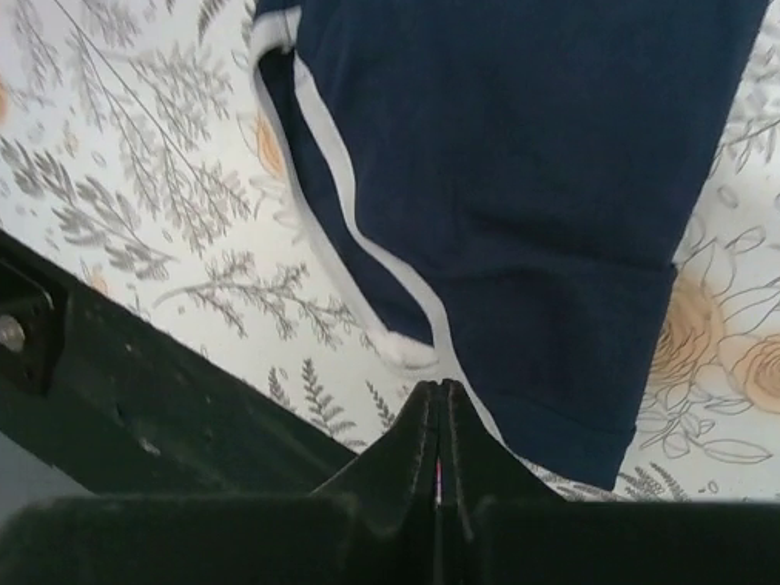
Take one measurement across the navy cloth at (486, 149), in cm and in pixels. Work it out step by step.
Actual size ≈ 15.1 cm
Endpoints: (264, 80), (689, 213)
Apparent size = √((689 - 264)² + (213 - 80)²) = 445 px
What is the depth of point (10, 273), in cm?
30.4
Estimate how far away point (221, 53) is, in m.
0.230
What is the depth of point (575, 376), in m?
0.203
